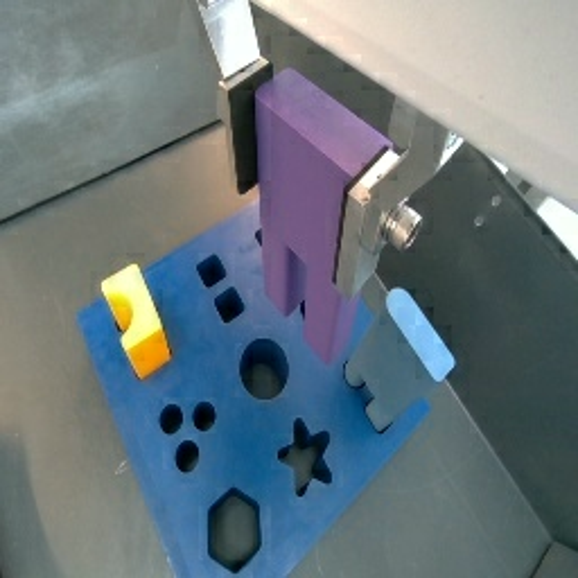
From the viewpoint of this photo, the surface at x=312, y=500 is 276 mm away.
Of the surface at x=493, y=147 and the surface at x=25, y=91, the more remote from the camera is the surface at x=25, y=91.
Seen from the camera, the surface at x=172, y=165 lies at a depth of 443 mm.
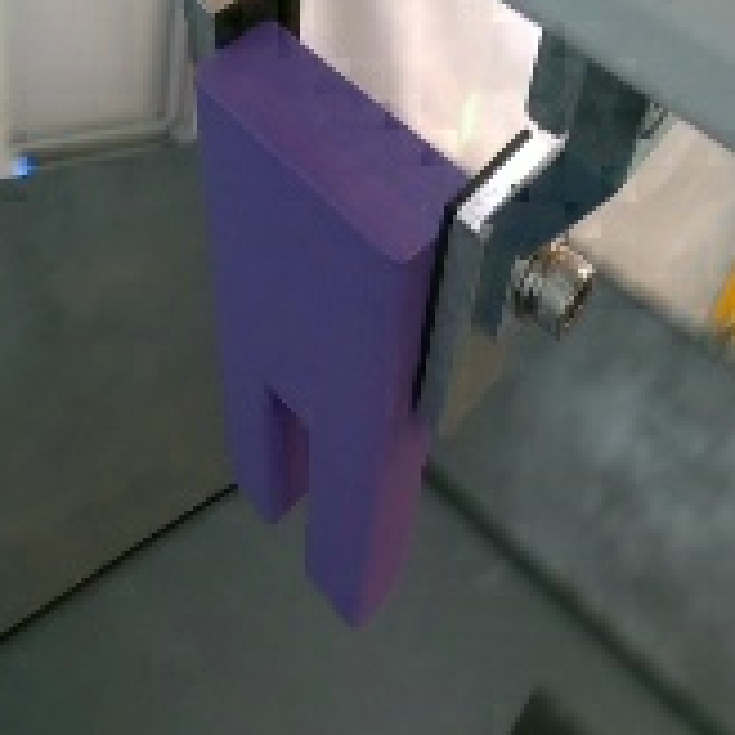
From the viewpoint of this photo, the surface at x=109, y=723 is 400 mm away.
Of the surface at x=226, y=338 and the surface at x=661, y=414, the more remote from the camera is the surface at x=661, y=414.
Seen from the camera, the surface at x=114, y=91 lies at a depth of 986 mm.
